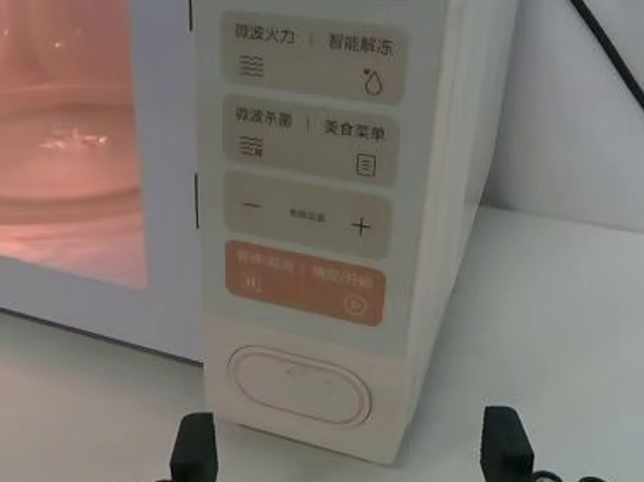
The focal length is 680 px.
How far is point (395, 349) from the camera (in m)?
0.24
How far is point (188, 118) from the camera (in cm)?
22.6
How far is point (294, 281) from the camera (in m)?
0.24
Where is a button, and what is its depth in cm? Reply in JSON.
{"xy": [303, 388], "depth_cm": 25.8}
